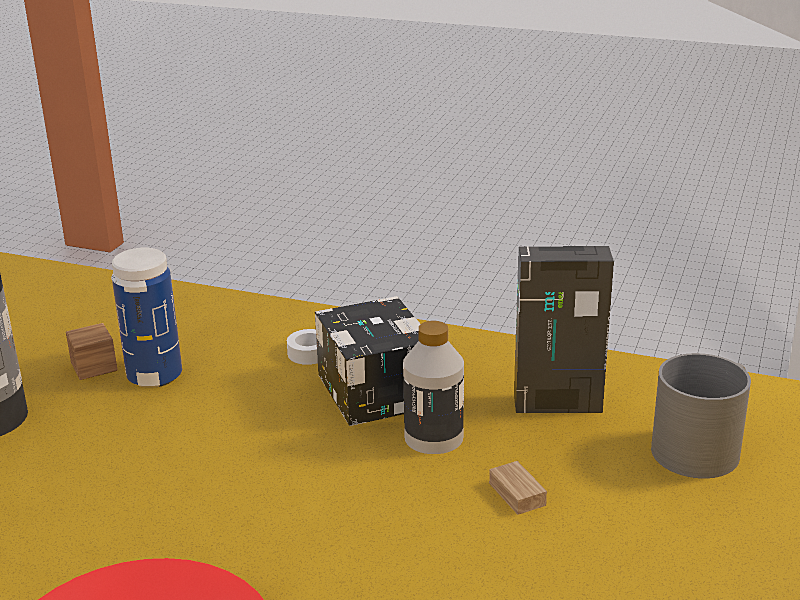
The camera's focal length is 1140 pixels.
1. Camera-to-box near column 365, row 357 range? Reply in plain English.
Somewhere near 1.19 m.
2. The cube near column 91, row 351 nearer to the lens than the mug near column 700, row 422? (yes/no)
no
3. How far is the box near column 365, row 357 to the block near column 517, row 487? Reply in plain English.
approx 0.21 m
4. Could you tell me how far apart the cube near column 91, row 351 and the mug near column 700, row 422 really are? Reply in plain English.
0.68 m
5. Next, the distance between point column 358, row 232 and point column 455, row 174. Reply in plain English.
~0.57 m
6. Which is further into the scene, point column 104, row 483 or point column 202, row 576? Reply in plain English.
I'd go with point column 104, row 483.
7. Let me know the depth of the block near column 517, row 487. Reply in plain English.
About 1.10 m.
